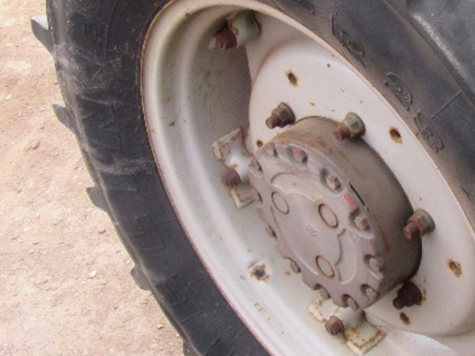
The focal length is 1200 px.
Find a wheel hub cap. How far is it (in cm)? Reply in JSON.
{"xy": [335, 213], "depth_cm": 143.7}
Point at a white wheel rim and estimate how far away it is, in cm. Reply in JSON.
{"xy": [244, 246], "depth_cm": 169.9}
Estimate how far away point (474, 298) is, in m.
1.446
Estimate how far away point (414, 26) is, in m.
1.113
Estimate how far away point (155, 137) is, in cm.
161.4
